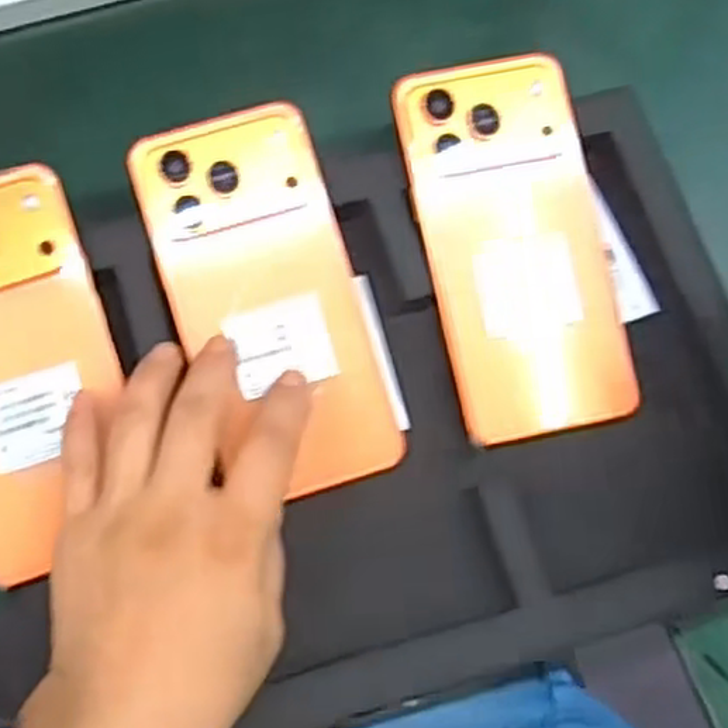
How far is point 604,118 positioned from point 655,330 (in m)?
0.100

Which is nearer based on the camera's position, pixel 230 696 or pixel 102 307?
pixel 230 696

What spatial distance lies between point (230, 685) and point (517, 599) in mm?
123

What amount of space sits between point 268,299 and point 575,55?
0.211 metres

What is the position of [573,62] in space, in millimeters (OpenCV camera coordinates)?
(103, -151, 485)

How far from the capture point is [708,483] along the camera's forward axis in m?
0.413

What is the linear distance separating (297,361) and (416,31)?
194 mm

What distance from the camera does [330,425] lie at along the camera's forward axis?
0.399 metres

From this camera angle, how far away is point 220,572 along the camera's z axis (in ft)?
1.031

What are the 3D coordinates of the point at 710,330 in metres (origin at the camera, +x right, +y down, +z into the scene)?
(0.146, -0.015, 0.428)

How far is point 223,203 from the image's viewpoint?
0.397m

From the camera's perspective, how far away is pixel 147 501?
0.329 meters

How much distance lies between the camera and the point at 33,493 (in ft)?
1.236

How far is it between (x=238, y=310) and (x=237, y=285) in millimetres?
11

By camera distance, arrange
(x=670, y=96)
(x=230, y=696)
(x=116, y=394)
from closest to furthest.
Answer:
(x=230, y=696), (x=116, y=394), (x=670, y=96)

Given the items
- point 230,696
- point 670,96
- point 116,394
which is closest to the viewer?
point 230,696

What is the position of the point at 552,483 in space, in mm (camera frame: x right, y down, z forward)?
(76, 49, 410)

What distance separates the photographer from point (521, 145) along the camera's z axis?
41.8cm

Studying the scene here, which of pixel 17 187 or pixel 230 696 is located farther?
pixel 17 187

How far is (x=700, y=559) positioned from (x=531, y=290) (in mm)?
126

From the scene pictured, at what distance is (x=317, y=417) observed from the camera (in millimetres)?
398

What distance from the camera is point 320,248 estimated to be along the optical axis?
15.86 inches

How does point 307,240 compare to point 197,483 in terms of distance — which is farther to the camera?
point 307,240
